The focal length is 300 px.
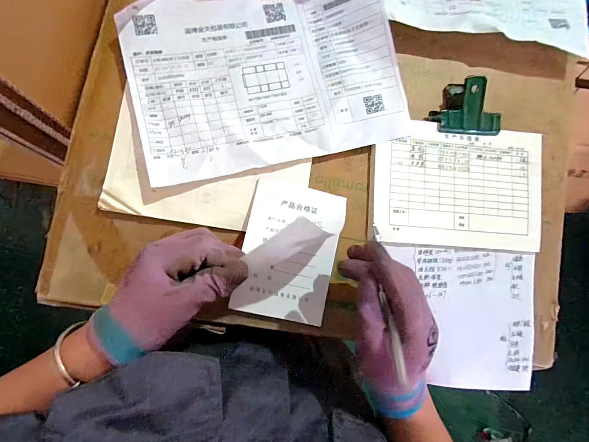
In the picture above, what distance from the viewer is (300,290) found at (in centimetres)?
32.0

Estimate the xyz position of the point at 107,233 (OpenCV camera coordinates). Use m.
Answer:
(-0.194, 0.013, 0.308)

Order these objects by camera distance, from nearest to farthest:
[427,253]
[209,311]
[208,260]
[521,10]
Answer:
[208,260], [209,311], [427,253], [521,10]

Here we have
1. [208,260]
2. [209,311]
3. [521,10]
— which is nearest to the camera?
[208,260]

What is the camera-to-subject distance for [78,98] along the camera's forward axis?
1.047ft

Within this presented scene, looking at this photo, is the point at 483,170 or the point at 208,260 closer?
the point at 208,260

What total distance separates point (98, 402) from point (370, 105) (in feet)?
1.23

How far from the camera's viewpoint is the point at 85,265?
30.0cm

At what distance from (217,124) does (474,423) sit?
1.69 m

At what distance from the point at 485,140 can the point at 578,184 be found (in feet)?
4.30

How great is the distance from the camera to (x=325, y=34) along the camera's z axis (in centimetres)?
35.0

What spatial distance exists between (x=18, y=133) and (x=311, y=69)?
13.66 inches

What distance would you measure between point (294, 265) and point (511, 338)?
27.5cm

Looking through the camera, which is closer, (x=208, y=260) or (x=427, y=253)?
(x=208, y=260)

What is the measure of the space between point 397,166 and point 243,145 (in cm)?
17.6

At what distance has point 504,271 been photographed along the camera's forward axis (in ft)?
1.16

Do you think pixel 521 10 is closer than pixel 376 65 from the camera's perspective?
No

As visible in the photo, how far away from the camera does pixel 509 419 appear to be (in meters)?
1.28

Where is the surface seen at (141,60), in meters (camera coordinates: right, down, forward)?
(-0.162, -0.170, 0.315)

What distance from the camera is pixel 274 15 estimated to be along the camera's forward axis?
349 mm

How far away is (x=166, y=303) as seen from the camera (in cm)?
23.3

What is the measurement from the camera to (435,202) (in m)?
0.34

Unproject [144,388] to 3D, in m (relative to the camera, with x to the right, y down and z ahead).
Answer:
(-0.111, 0.123, 0.218)
